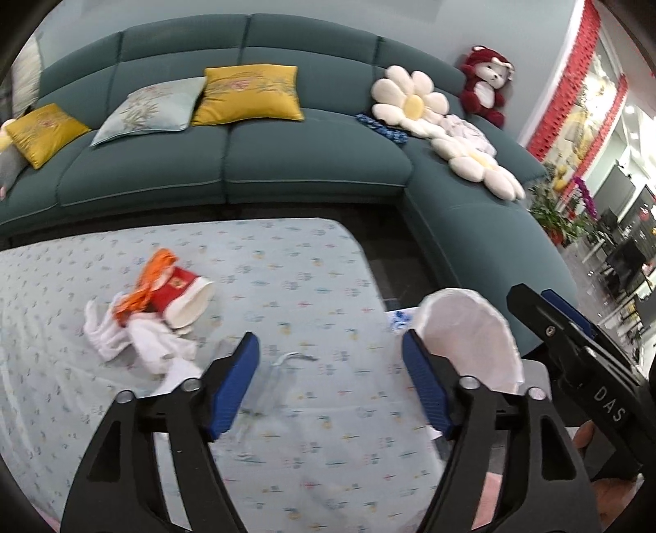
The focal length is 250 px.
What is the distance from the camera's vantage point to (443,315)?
463mm

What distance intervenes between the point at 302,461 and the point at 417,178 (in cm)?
95.0

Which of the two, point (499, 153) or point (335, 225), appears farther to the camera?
point (499, 153)

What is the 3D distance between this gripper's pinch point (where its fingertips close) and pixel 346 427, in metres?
0.22

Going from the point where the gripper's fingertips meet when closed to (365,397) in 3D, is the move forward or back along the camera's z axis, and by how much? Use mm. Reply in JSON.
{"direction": "forward", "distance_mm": 170}

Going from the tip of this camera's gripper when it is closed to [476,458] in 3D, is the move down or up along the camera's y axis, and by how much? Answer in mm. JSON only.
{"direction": "down", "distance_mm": 17}

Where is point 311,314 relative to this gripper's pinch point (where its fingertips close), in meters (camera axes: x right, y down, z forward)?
(-0.025, 0.034, 0.233)

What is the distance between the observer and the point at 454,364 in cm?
49.0

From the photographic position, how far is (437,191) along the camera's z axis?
2.691ft

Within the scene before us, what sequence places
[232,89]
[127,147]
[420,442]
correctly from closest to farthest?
1. [420,442]
2. [127,147]
3. [232,89]

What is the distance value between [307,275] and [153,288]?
0.791ft

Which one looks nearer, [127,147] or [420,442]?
[420,442]

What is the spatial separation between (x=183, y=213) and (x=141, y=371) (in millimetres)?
748

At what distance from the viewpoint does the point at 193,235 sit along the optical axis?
401 millimetres

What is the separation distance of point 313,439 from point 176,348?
0.667ft

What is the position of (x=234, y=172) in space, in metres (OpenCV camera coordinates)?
(-0.298, -0.298, 0.721)

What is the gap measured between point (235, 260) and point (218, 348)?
0.497 feet

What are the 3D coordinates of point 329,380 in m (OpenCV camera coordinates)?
(0.001, 0.148, 0.307)

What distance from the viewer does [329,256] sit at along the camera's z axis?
1.446ft

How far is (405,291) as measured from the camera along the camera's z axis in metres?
1.01

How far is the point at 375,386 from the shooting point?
12.35 inches

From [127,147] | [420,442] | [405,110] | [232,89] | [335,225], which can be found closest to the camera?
[420,442]

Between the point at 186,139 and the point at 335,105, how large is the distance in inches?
29.90

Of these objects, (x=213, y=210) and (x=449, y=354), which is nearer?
(x=449, y=354)

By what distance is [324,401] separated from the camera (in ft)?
0.94

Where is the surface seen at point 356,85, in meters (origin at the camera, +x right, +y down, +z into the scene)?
(0.142, -0.949, 1.076)

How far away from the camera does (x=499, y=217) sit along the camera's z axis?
2.501 feet
